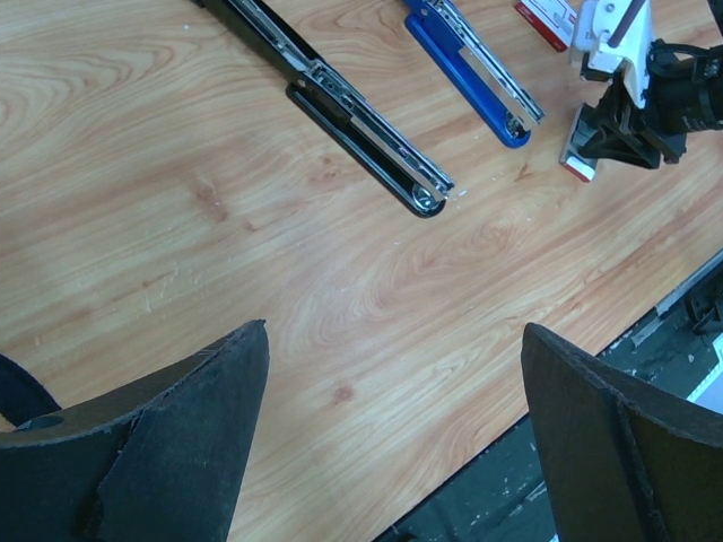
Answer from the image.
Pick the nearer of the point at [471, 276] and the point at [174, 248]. the point at [174, 248]
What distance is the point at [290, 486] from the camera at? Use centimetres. 35.4 centimeters
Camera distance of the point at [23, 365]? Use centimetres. 29.5 centimeters
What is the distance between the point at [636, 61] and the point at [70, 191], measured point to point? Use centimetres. 38.0 centimeters
